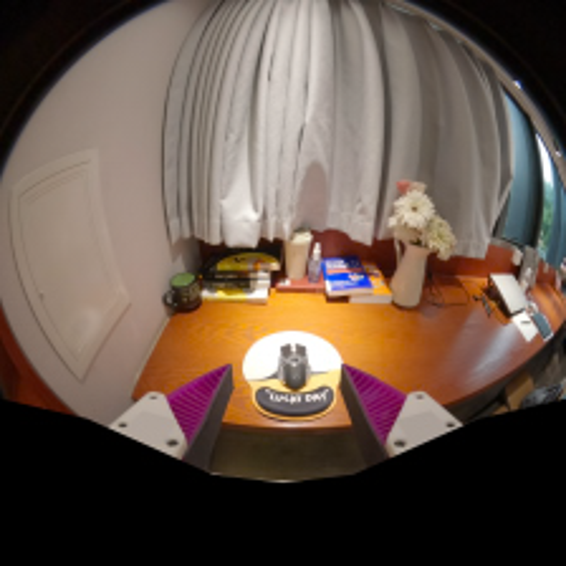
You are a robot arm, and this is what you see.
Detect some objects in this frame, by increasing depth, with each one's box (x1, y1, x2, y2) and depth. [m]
1. mouse pad: [243, 331, 341, 419], 0.403 m
2. white flower: [422, 215, 457, 260], 0.486 m
3. white flower: [394, 190, 435, 230], 0.486 m
4. dark green mug: [162, 273, 202, 311], 0.598 m
5. white flower vase: [389, 240, 432, 308], 0.640 m
6. white cup: [286, 230, 313, 280], 0.681 m
7. clear bottle: [308, 243, 321, 283], 0.696 m
8. blue book: [321, 255, 371, 296], 0.733 m

